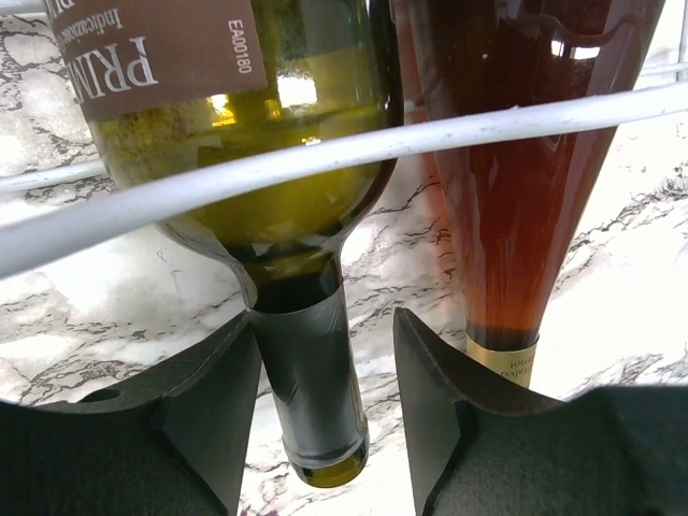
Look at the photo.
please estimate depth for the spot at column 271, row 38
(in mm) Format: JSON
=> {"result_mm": 71}
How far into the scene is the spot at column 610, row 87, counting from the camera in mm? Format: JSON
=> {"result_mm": 121}
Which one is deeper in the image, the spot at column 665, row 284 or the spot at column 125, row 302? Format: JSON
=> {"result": "spot at column 665, row 284"}
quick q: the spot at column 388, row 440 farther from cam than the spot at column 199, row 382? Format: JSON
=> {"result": true}
